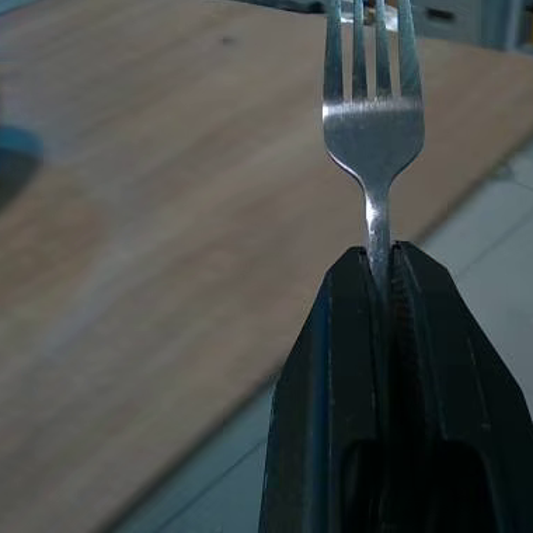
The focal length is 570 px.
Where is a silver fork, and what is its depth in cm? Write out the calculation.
Location: (373, 133)
Edge pixels: (326, 138), (422, 130)
Size in the image = √((422 - 326)² + (138 - 130)²) = 96 px
True size ≈ 2.1 cm
Distance from the camera = focal length · true size / size in the image = 570 · 2.1 / 96 = 12.5 cm
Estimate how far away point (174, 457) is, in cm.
17.4
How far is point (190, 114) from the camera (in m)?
0.352
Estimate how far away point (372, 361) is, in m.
0.073
